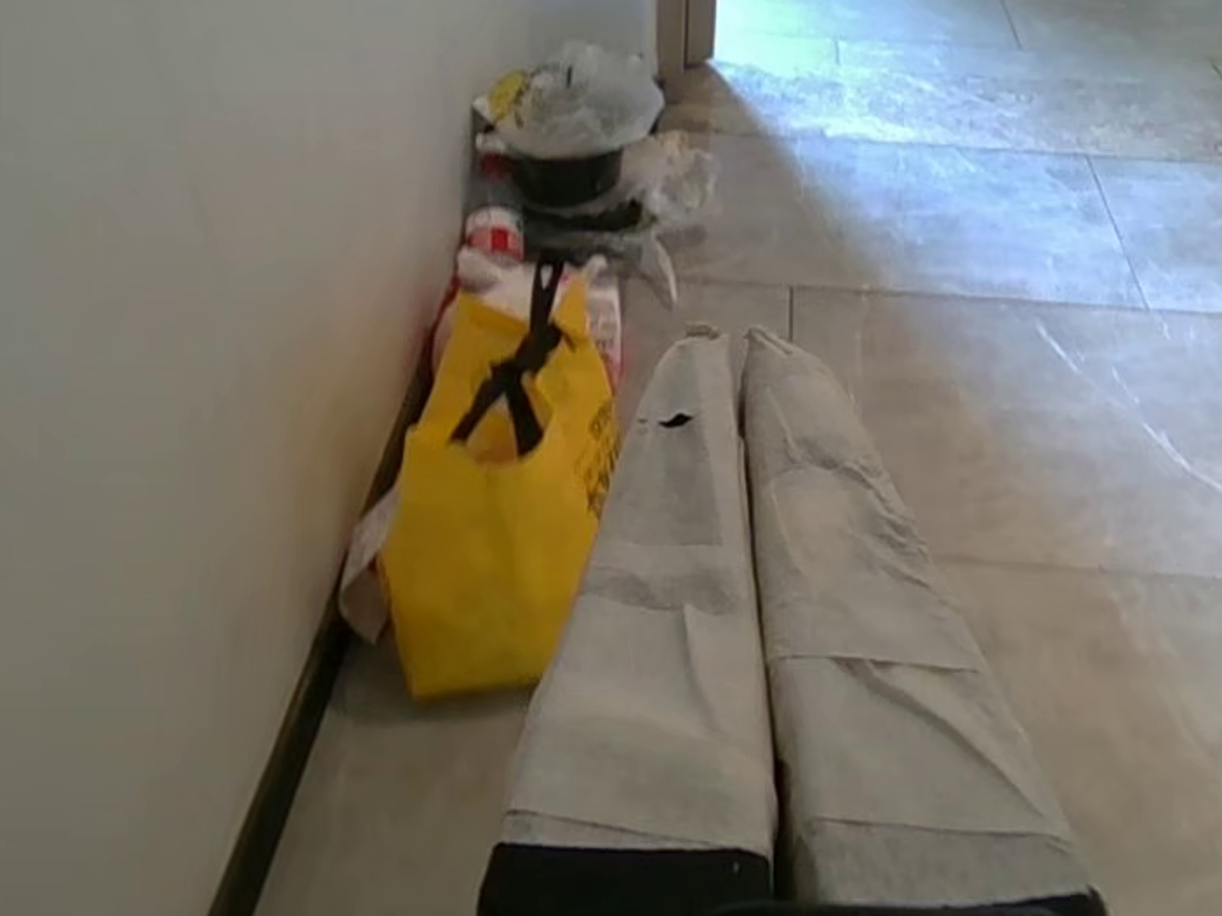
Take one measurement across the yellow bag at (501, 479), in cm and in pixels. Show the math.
Real span: about 34.6 cm
Endpoints: (448, 694), (555, 267)
Apparent span = sqrt((555 - 448)^2 + (694 - 267)^2) = 440 px
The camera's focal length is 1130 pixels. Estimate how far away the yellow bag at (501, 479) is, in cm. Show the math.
Depth = focal length * real span / apparent span = 1130 * 34.6 / 440 = 88.9 cm
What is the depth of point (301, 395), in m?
0.84
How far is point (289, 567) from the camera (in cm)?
83.6
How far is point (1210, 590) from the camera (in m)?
1.00
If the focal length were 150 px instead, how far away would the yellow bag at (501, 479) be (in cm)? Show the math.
Depth = focal length * real span / apparent span = 150 * 34.6 / 440 = 11.8 cm
